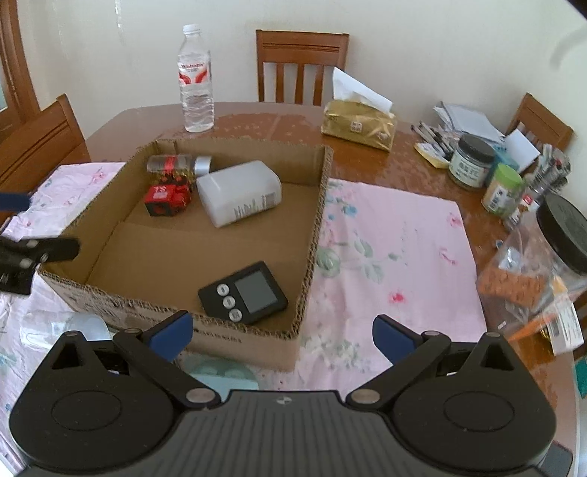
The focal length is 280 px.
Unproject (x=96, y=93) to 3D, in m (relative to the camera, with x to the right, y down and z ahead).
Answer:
(-1.152, -0.882, 1.184)

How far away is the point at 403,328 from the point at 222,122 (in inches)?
21.51

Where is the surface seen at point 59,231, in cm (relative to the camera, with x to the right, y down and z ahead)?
(-35.0, -1.6, 30.9)

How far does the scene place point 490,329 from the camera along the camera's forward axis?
0.791 ft

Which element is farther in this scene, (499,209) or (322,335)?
(499,209)

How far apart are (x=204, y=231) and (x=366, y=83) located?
114.0 cm

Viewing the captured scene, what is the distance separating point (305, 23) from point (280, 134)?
845 mm

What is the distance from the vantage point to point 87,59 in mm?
1010

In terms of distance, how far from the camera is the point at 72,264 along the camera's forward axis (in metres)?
0.227

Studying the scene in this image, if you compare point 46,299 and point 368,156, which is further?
point 368,156

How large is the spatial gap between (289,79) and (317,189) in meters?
0.964

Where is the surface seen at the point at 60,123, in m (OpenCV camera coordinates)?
(-0.571, -0.295, 0.465)

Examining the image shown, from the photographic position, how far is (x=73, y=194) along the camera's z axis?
0.370m

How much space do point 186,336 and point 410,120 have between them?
1387 mm

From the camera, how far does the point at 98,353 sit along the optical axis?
2.72 inches

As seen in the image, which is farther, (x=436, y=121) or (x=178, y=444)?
(x=436, y=121)

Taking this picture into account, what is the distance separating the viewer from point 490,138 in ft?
2.786

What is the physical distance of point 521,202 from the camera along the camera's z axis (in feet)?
1.032

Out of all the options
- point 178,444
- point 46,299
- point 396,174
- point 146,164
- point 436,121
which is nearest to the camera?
point 178,444

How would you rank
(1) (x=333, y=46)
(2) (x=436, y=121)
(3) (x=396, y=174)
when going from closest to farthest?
(3) (x=396, y=174)
(1) (x=333, y=46)
(2) (x=436, y=121)

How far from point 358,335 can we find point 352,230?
0.133m

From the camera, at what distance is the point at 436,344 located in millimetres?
79

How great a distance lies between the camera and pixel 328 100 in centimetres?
112.4
